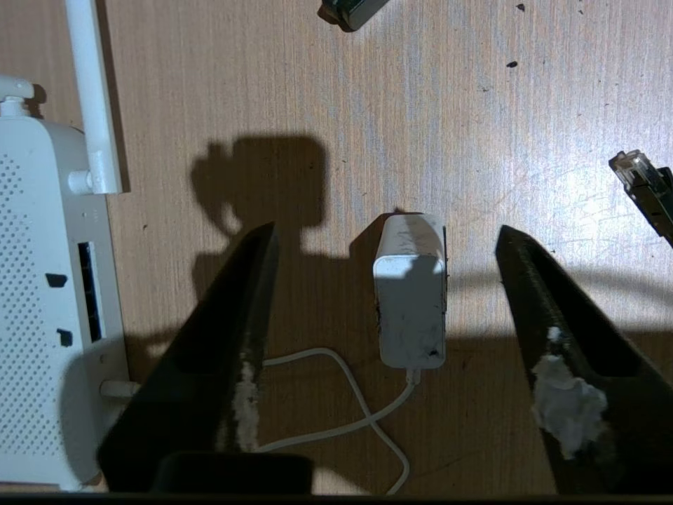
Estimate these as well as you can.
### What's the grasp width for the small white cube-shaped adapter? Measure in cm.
2.7 centimetres

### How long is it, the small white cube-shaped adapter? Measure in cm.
6.9 centimetres

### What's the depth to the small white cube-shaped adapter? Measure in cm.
17.3 centimetres

